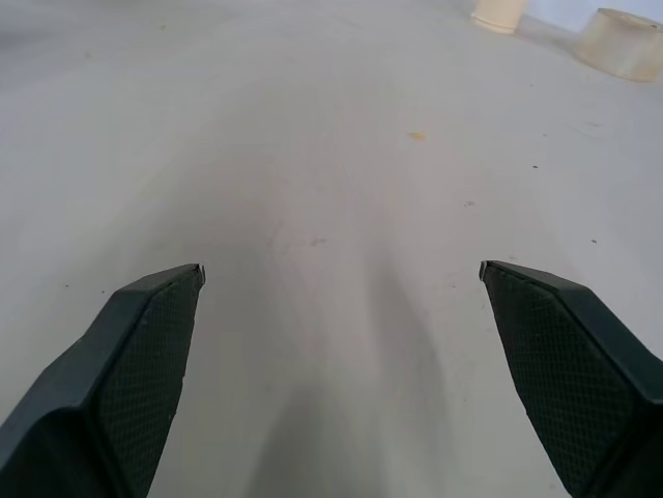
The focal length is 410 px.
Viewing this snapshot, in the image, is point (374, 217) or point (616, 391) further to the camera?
point (374, 217)

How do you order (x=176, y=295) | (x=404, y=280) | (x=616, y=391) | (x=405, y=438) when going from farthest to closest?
(x=404, y=280)
(x=405, y=438)
(x=176, y=295)
(x=616, y=391)

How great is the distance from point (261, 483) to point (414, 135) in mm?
219

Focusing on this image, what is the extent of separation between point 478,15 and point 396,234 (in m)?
0.50

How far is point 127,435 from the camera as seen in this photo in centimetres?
6.3

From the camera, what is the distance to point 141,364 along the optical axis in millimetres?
68

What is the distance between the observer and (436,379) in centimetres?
13.1

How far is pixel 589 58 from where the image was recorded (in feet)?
1.64

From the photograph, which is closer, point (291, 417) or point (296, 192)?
point (291, 417)

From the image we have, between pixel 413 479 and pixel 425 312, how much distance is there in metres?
0.06

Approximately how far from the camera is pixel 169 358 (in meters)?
0.08

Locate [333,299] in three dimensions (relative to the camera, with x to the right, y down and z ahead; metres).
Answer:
(0.002, 0.019, 0.150)

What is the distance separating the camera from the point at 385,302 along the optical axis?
15.3 centimetres

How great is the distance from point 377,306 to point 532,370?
7.5cm

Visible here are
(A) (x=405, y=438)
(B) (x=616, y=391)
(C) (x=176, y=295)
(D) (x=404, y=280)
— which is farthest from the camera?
(D) (x=404, y=280)

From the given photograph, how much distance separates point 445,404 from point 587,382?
0.219 feet

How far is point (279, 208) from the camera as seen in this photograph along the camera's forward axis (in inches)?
7.29

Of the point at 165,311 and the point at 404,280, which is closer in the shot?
the point at 165,311

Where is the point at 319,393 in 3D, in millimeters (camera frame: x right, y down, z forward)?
(-2, 44, 123)

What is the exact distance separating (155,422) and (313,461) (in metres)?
0.05

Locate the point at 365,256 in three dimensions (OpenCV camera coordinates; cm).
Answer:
(1.6, 0.4, 17.0)

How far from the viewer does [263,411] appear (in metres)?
0.12

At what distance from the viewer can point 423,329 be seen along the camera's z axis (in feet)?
0.48
